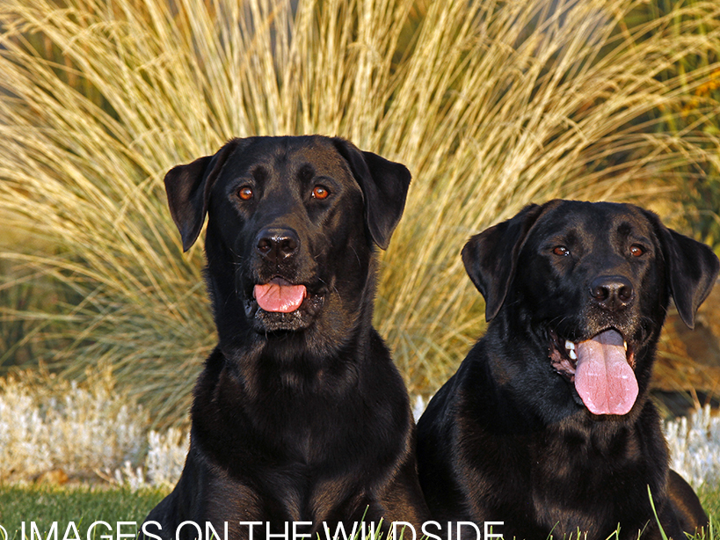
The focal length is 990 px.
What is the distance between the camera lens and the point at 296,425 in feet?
8.24

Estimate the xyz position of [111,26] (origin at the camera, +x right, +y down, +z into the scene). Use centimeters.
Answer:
(-127, -124, 516)

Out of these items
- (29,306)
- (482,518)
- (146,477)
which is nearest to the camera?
(482,518)

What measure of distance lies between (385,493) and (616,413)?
0.62 m

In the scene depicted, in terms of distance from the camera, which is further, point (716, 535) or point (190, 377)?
point (190, 377)

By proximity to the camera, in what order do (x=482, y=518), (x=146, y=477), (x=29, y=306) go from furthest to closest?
(x=29, y=306) > (x=146, y=477) > (x=482, y=518)

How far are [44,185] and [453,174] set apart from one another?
6.87 feet

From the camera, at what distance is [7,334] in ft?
19.3

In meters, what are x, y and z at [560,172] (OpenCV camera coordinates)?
(1.10, -0.54, 5.43)

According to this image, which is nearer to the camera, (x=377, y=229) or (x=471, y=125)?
(x=377, y=229)

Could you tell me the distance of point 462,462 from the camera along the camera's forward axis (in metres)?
2.62

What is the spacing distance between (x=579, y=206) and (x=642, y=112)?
3049 millimetres

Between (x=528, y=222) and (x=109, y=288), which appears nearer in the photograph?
(x=528, y=222)

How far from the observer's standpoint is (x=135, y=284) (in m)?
5.01

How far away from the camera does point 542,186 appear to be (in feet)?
17.3

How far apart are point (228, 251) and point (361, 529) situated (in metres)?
0.84

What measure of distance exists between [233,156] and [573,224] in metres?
0.97

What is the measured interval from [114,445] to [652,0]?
433 centimetres

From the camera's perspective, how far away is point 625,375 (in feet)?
8.39

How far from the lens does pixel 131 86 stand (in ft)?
16.8

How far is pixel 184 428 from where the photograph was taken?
489 cm

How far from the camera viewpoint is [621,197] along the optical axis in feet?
17.6

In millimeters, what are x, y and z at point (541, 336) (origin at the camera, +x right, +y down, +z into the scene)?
(481, 176, 2600)
